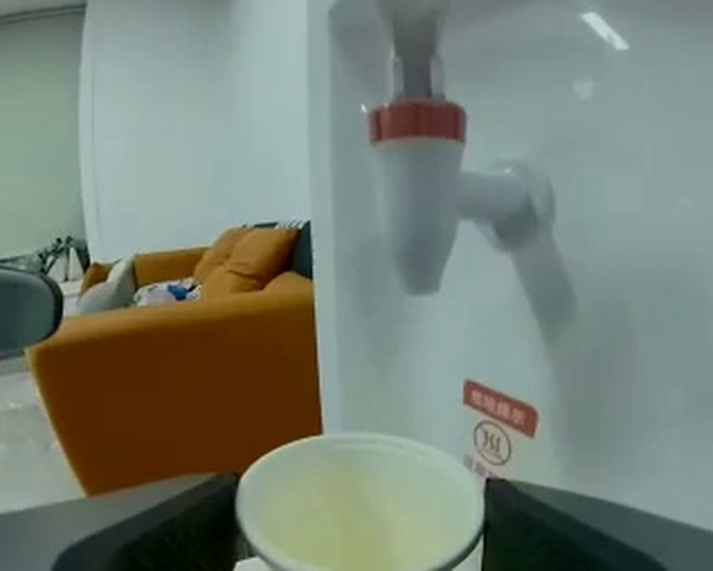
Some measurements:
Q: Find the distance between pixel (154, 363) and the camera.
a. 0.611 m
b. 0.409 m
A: b
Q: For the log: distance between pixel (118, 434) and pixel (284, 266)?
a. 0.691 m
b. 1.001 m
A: a
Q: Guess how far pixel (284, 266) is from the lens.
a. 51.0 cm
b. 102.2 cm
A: b
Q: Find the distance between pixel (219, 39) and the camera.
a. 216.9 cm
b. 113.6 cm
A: a
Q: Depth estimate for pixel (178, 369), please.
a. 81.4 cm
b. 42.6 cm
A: b
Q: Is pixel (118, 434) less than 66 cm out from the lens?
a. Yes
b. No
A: a
